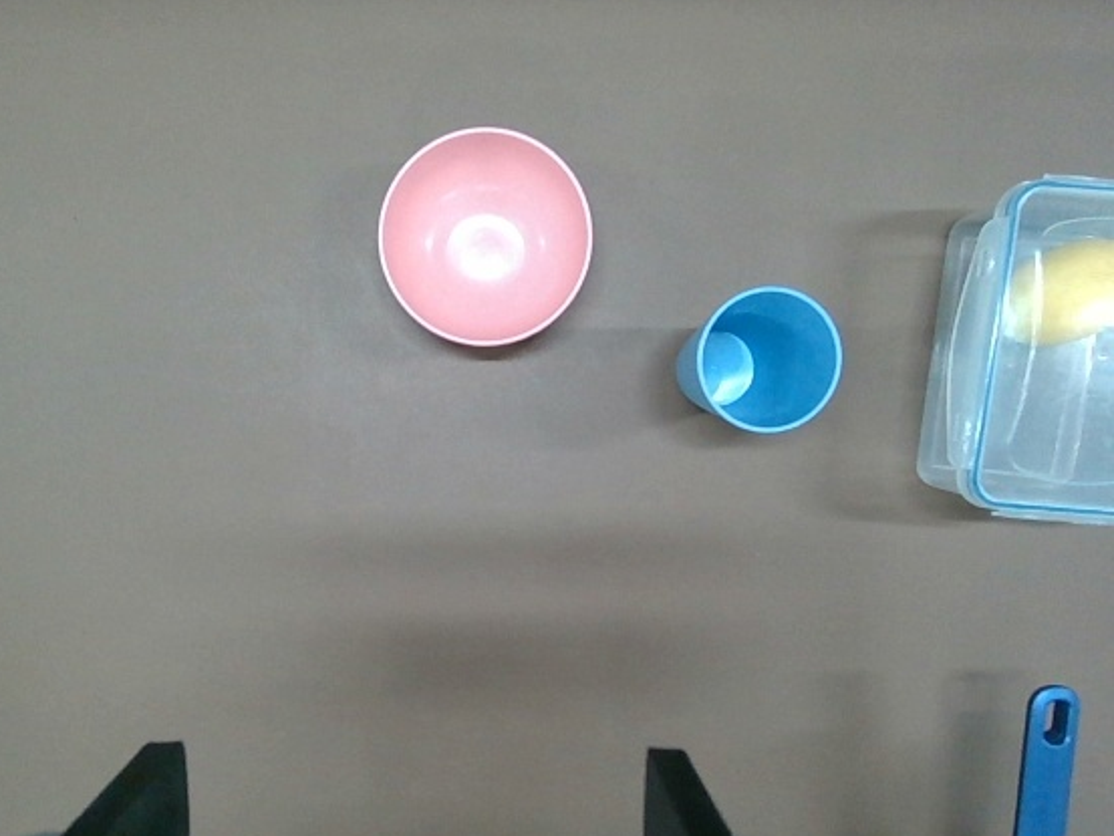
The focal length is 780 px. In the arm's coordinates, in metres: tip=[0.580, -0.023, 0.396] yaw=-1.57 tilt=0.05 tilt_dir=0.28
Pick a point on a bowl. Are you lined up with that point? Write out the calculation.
Bowl: at (484, 216)
Where the gripper would land: (462, 527)
Gap right in the picture ≈ 0.019 m
Gap up in the picture ≈ 0.215 m
Picture right, in the arm's axes = (cos(yaw), sin(yaw)) = (cos(-1.57), sin(-1.57)) = (0.001, -1.000)
Picture up, in the arm's axes = (-sin(yaw), cos(yaw)) = (1.000, 0.001)
Move = gap right * picture right + gap up * picture up = 0.019 * (0.001, -1.000) + 0.215 * (1.000, 0.001) = (0.215, -0.019) m
New position = tip + move = (0.580, -0.023) + (0.215, -0.019) = (0.795, -0.042) m
Distance to move = sqrt(0.215^2 + (-0.019)^2) = 0.216 m
Lined up (within 0.02 m)? 0.216 >= 0.02, so no
